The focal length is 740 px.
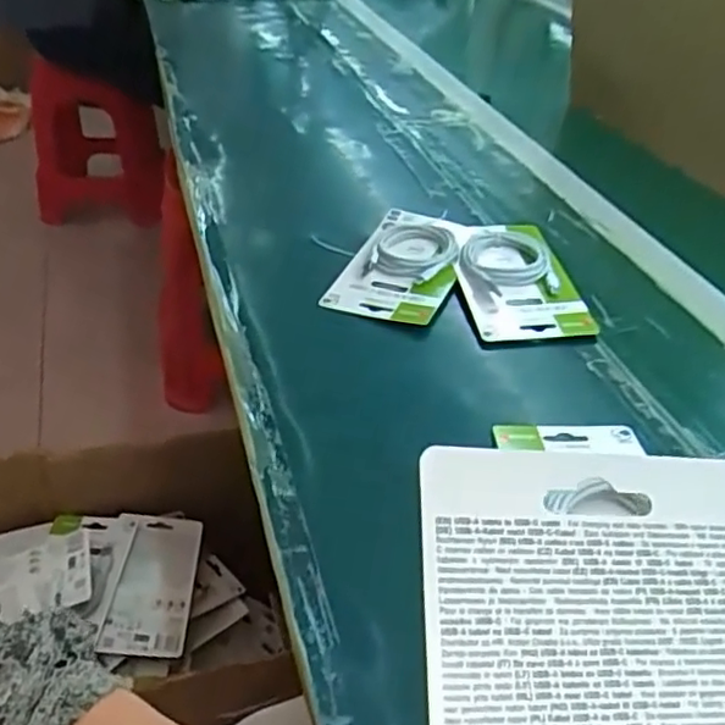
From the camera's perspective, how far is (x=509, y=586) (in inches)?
7.50

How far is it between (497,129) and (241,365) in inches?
26.34

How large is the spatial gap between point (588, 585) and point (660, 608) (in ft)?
0.068

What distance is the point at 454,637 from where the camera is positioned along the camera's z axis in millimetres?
183

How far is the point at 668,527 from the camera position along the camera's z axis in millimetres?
204

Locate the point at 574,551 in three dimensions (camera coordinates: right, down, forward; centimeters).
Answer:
(5.6, 5.0, 19.7)

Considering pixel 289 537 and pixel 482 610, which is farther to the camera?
pixel 289 537

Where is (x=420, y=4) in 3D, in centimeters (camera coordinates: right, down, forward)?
(15.3, -94.4, 195.7)

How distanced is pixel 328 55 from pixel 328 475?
2.881ft

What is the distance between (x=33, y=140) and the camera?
244.2cm

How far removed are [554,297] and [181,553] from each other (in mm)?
537

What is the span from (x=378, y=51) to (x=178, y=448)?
3.038ft

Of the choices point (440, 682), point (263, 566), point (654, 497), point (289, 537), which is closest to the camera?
point (440, 682)

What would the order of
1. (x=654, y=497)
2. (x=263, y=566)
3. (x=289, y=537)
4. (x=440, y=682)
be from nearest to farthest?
(x=440, y=682), (x=654, y=497), (x=289, y=537), (x=263, y=566)

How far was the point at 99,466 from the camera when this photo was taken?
892mm

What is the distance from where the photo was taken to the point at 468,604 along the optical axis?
0.187 m

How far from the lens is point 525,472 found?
0.660 ft

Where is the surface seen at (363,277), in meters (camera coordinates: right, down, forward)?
(0.001, -0.077, 0.671)

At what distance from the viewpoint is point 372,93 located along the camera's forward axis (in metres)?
1.079

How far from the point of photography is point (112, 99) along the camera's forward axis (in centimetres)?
221.8

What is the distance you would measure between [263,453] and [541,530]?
32.1cm

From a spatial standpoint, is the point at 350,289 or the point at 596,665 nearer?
the point at 596,665

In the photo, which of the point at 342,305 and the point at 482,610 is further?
the point at 342,305
